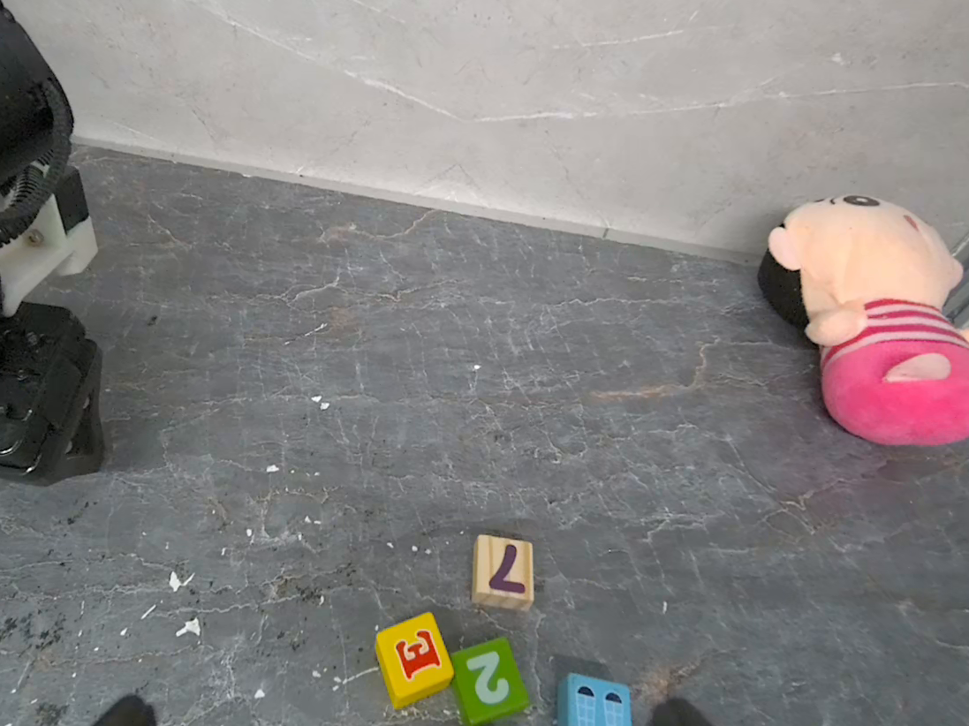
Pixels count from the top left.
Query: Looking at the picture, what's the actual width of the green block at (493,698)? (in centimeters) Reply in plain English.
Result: In reality, the green block at (493,698) is 3.1cm wide.
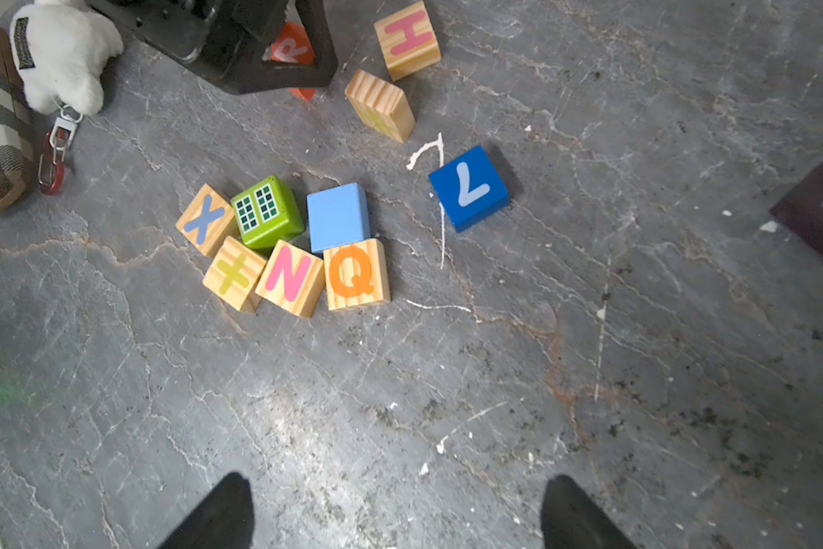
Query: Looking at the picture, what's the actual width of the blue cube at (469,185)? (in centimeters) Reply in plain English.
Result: In reality, the blue cube at (469,185) is 3.0cm wide.
